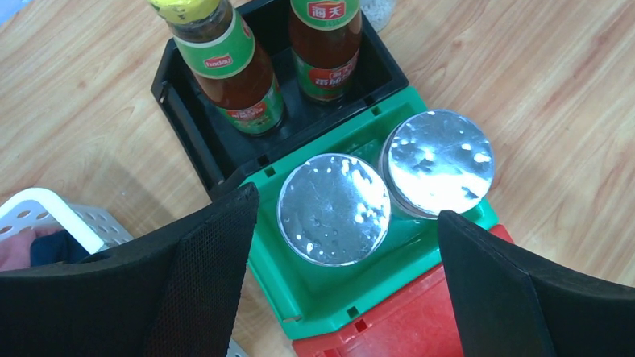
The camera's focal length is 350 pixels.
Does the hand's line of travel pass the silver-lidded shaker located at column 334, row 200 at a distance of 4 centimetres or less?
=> yes
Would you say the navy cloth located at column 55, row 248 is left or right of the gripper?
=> left
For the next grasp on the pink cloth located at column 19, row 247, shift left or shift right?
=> left
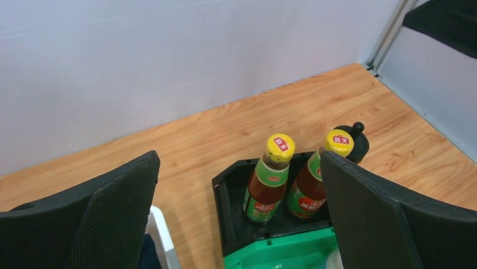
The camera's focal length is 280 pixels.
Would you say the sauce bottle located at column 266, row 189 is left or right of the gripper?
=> right
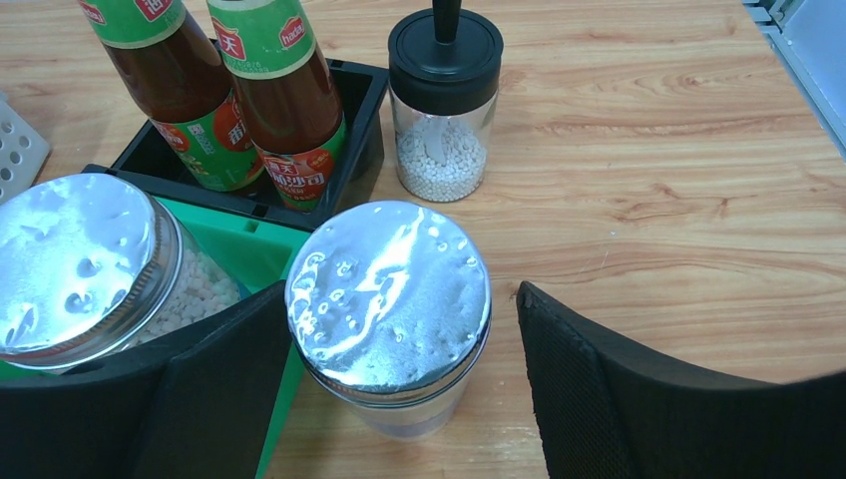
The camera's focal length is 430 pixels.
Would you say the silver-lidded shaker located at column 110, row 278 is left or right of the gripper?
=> left
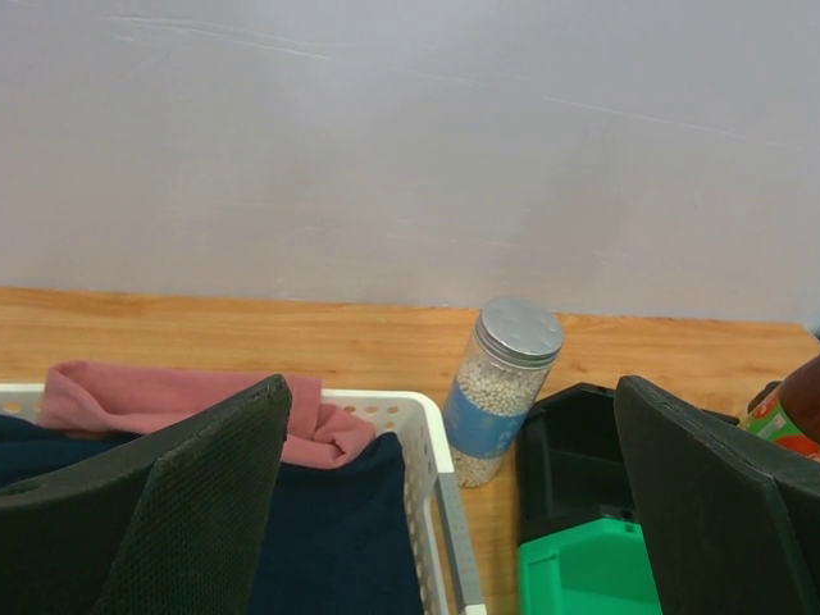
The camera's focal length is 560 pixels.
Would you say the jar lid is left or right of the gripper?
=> right
